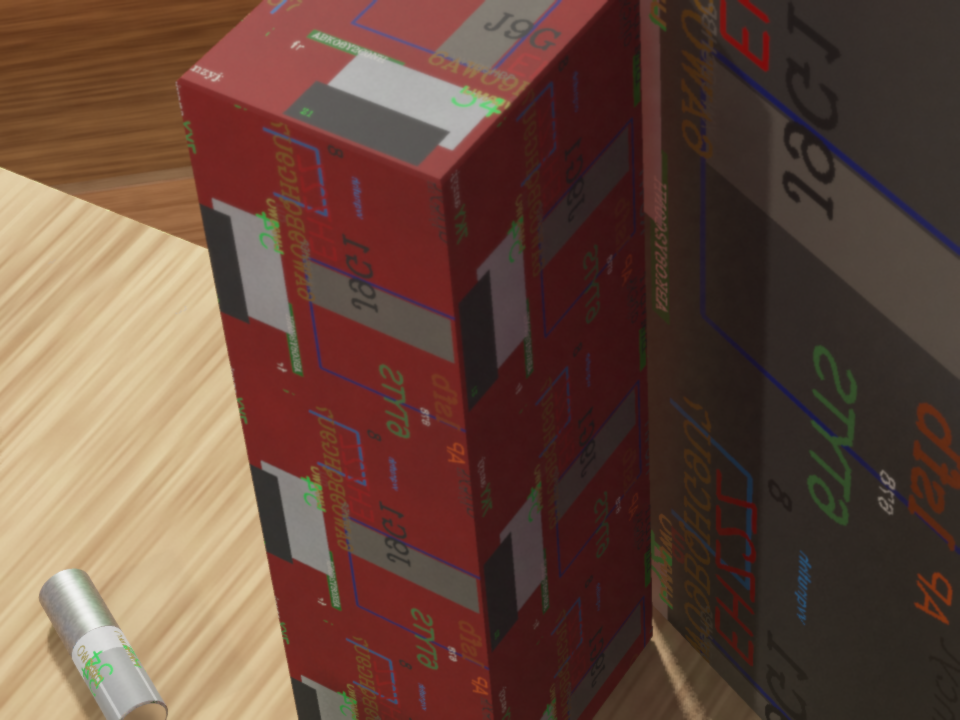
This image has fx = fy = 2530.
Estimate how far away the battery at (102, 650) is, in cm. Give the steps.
Physical size ≈ 1.4 cm
Edge pixels: (77, 666), (125, 637)
Apparent size = √((125 − 77)² + (666 − 637)²) = 56 px
Distance from the camera = focal length × physical size / apparent size = 2530 × 1.4 / 56 = 63.2 cm
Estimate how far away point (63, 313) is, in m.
0.737
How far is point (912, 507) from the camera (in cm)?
50.7
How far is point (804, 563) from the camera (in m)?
0.561
